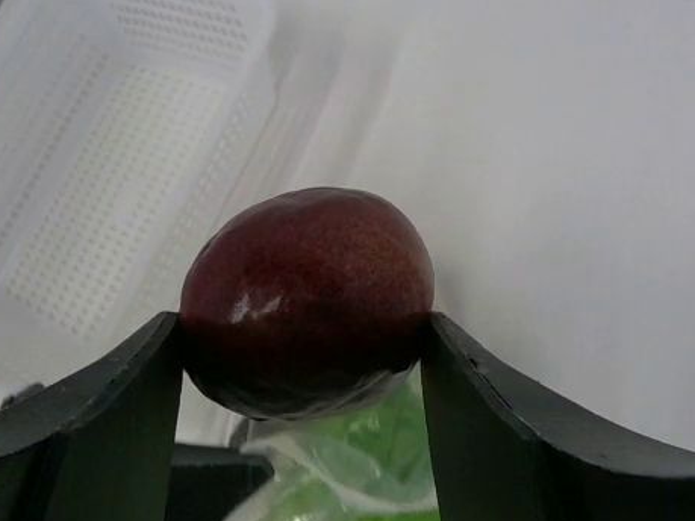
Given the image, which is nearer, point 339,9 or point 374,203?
point 374,203

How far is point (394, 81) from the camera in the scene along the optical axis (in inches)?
19.29

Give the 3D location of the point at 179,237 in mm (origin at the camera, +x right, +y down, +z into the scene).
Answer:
(-123, -17, 427)

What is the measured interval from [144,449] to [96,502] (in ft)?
0.073

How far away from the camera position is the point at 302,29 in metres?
0.534

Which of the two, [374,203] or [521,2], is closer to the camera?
[374,203]

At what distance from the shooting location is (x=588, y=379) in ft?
1.260

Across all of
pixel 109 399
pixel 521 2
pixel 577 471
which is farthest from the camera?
pixel 521 2

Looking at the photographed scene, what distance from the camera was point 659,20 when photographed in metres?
0.440

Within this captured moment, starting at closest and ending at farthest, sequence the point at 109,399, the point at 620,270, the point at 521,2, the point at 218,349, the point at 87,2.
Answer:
1. the point at 109,399
2. the point at 218,349
3. the point at 620,270
4. the point at 521,2
5. the point at 87,2

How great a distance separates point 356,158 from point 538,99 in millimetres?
145

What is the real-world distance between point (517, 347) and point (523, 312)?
0.024 metres

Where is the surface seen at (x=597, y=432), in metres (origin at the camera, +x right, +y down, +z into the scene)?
(0.033, 0.023, 0.081)

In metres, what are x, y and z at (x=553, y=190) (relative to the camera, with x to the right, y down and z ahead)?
(0.146, -0.050, 0.425)

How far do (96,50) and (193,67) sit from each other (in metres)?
0.110

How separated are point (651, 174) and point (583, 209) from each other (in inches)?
1.97

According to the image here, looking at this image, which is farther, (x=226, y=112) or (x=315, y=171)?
(x=315, y=171)

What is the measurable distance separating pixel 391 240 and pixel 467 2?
1.386ft

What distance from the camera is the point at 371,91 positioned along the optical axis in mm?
493

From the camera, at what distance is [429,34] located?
0.493m

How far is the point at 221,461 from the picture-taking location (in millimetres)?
283

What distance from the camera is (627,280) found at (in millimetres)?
394

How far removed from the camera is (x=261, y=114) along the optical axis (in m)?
0.480
